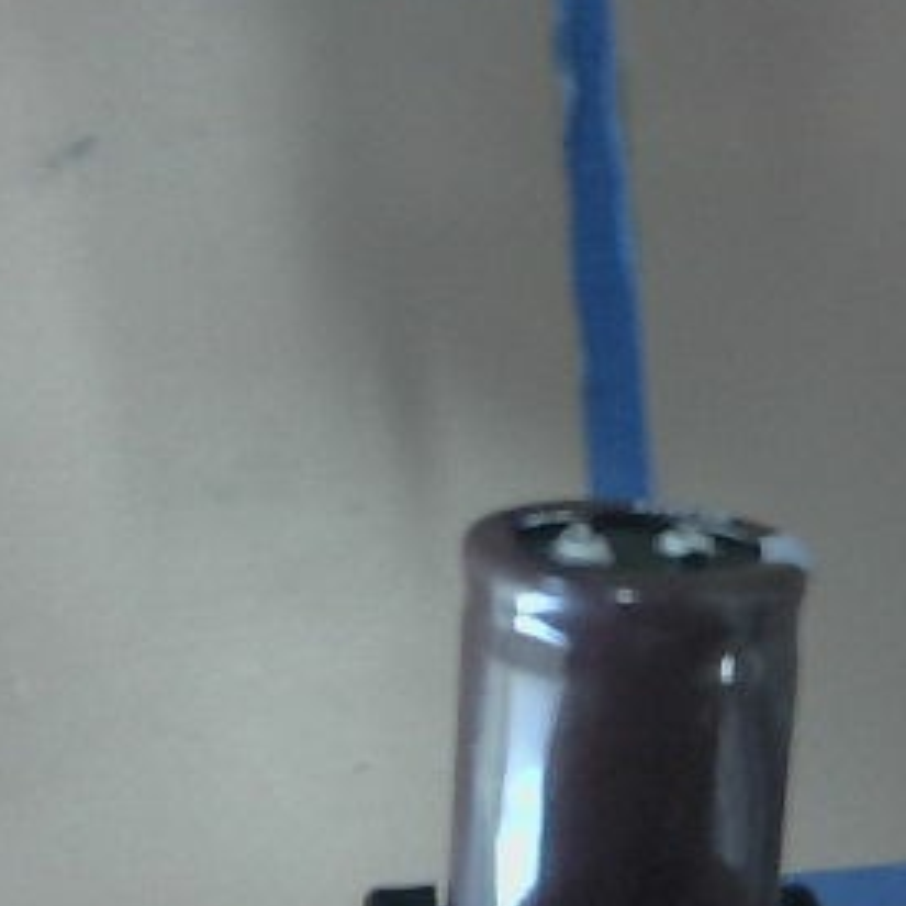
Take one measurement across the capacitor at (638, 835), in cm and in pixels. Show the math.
Physical size ≈ 2.8 cm
Edge pixels: (455, 827), (778, 842)
Size in the image = sqrt((778 - 455)^2 + (842 - 827)^2) = 323 px
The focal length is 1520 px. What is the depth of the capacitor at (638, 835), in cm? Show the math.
Distance = focal length * physical size / size in the image = 1520 * 2.8 / 323 = 13.2 cm
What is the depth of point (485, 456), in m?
0.25
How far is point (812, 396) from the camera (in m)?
0.25
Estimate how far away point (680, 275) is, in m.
0.25
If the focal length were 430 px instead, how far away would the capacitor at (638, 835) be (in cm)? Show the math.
Distance = focal length * physical size / size in the image = 430 * 2.8 / 323 = 3.7 cm
